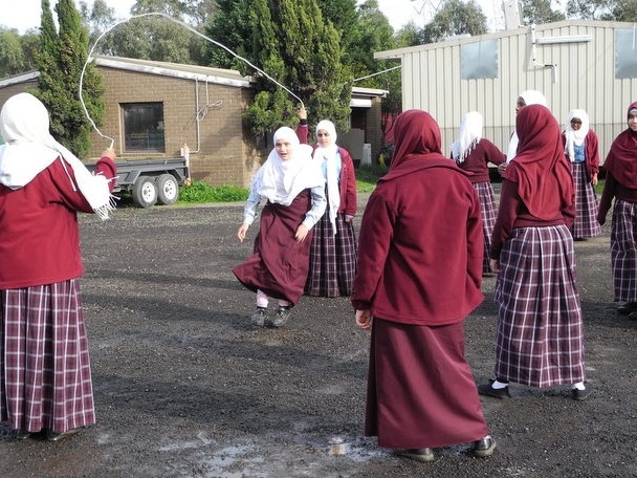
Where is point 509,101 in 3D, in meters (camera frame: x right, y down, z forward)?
(4.71, -3.40, 20.38)

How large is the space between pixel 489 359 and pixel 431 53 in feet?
52.2

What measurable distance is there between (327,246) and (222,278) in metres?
1.66

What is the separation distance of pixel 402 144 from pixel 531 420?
181cm

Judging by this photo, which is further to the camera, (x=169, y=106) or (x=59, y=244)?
(x=169, y=106)

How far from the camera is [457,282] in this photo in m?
3.93

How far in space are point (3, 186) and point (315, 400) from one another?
2.19 m

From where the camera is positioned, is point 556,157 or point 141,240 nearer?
point 556,157

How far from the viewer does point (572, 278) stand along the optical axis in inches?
194

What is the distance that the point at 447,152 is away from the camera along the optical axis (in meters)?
21.4

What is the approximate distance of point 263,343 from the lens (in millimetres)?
6485

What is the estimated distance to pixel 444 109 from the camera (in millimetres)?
20855

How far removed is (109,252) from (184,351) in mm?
5988

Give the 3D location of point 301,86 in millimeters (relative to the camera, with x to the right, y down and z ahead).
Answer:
(-448, -3948, 21422)

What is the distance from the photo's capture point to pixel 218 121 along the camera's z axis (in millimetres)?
21269

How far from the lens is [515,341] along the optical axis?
4.86m

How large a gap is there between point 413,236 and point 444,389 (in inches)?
29.2

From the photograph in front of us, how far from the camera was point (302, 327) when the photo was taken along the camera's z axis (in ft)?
23.0

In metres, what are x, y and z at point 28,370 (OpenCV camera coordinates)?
(-1.50, 0.68, 4.28)

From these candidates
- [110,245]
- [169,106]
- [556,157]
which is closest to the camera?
[556,157]

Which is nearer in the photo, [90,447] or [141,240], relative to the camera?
[90,447]

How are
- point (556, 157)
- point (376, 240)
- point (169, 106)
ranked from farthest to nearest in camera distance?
1. point (169, 106)
2. point (556, 157)
3. point (376, 240)

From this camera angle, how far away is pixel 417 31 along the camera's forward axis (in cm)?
4124
